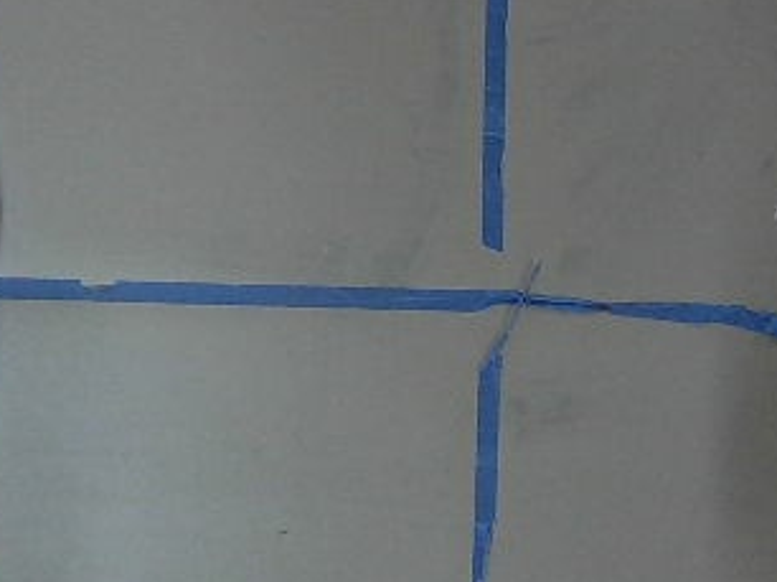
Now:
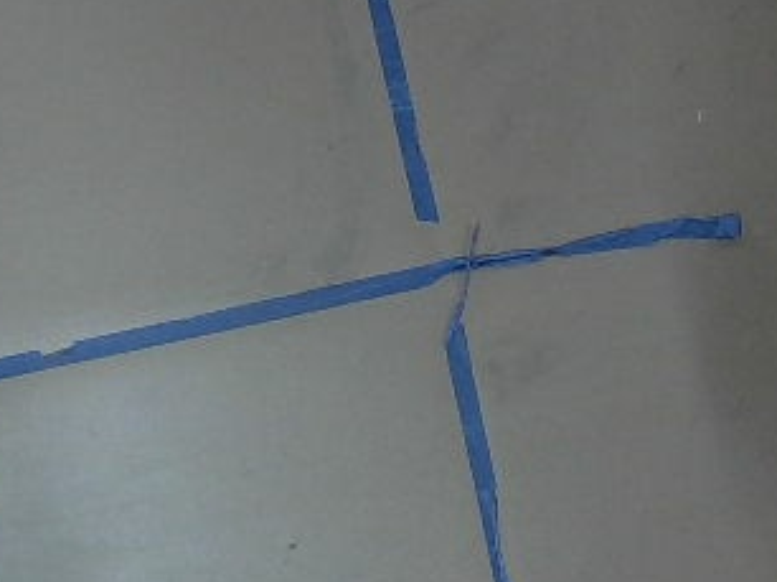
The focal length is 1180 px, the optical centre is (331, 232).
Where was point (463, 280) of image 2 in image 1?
[512, 314]
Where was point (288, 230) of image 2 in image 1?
[354, 223]
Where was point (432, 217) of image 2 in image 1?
[497, 245]
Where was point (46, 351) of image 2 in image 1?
[87, 283]
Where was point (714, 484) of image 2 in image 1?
[705, 569]
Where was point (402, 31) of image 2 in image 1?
[512, 60]
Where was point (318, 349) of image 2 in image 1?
[355, 346]
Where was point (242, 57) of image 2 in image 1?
[351, 45]
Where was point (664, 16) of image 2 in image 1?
[765, 108]
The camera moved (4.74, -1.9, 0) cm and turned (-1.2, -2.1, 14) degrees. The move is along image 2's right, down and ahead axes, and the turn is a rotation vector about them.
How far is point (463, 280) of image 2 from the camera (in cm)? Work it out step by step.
In image 1: (512, 314)
Lens distortion: small
Corrected for the turn = (512, 314) rotated by (1.2, 2.1, -14) degrees = (568, 238)
Shift in x = 568 - 463 = 105 px
Pixels from centre = 568 - 331 = 237 px
Depth = (focal length × move right - pixels from centre × move ahead) / shift = (1180 × 4.74 - 237 × 0) / 105 = (5593.2 - 0) / 105 = 5593.2 / 105 = 53.3 cm
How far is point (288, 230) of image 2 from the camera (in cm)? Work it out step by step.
In image 1: (354, 223)
Lens distortion: small
Corrected for the turn = (354, 223) rotated by (1.2, 2.1, -14) degrees = (391, 188)
Shift in x = 391 - 288 = 103 px
Pixels from centre = 391 - 331 = 60 px
Depth = (focal length × move right - pixels from centre × move ahead) / shift = (1180 × 4.74 - 60 × 0) / 103 = (5593.2 - 0) / 103 = 5593.2 / 103 = 54.3 cm
